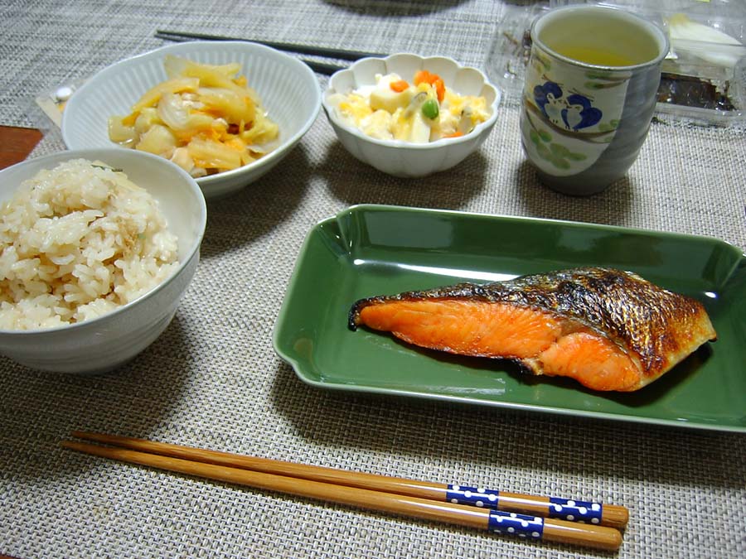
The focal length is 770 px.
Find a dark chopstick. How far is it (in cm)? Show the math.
Pixel: (278, 45)
Opposite edges: (157, 32), (385, 55)
Apparent size = √((385 − 157)² + (55 − 32)²) = 229 px
Actual size ≈ 15.8 cm
Distance = focal length × actual size / apparent size = 770 × 15.8 / 229 = 53.1 cm
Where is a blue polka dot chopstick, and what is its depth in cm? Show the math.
Pixel: (376, 489)
Opposite edges: (61, 444), (621, 535)
Apparent size = √((621 − 61)² + (535 − 444)²) = 567 px
Actual size ≈ 23.0 cm
Distance = focal length × actual size / apparent size = 770 × 23.0 / 567 = 31.2 cm
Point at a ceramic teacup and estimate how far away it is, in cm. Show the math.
Pixel: (588, 95)
Opposite edges: (567, 193), (608, 7)
Apparent size = √((608 − 567)² + (193 − 7)²) = 190 px
Actual size ≈ 9.7 cm
Distance = focal length × actual size / apparent size = 770 × 9.7 / 190 = 39.3 cm
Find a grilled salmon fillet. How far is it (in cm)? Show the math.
Pixel: (553, 325)
Opposite edges: (351, 312), (714, 334)
Apparent size = √((714 − 351)² + (334 − 312)²) = 364 px
Actual size ≈ 16.3 cm
Distance = focal length × actual size / apparent size = 770 × 16.3 / 364 = 34.5 cm
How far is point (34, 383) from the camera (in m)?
0.36
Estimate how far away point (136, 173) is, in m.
0.37
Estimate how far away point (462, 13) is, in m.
0.58
